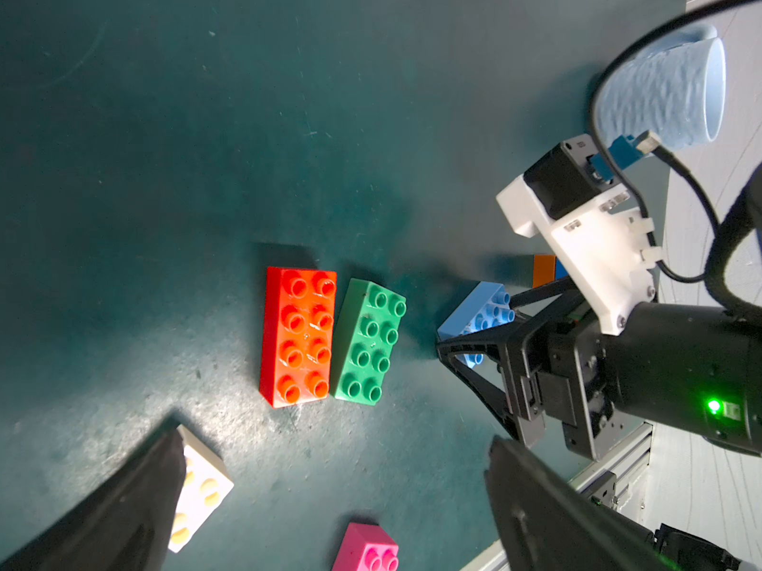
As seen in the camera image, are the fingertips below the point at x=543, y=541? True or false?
False
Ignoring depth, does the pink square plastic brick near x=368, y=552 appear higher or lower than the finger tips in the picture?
Lower
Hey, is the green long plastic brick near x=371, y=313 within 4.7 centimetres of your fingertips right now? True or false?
False
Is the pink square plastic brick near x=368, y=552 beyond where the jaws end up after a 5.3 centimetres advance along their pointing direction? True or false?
False
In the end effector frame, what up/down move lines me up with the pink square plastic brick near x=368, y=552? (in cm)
Down by 13.8 centimetres
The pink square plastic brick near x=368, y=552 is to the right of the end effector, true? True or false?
True
